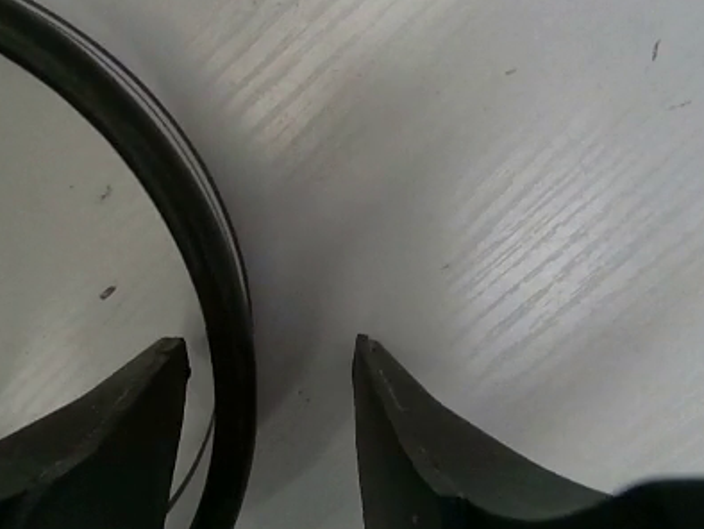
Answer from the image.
1. What's the depth of the surface at (383, 195) in this frame? Tell me briefly.
14.5 cm or so.
2. Can you tell how far the surface at (329, 263) is from the camera? Tell me briefly.
Maybe 14.8 cm.
3. camera to the surface at (368, 336) distance pls
Tell me briefly.
Depth: 14.8 cm.
4. Say whether the surface at (556, 385) is located less than 10 cm from the camera that shot this. (yes/no)
no
5. What's the camera's distance to the surface at (488, 274)? Tell me briefly.
Maybe 14.8 cm.
6. Need depth of the surface at (597, 295) from the camera. Tell me briefly.
About 14.8 cm from the camera.
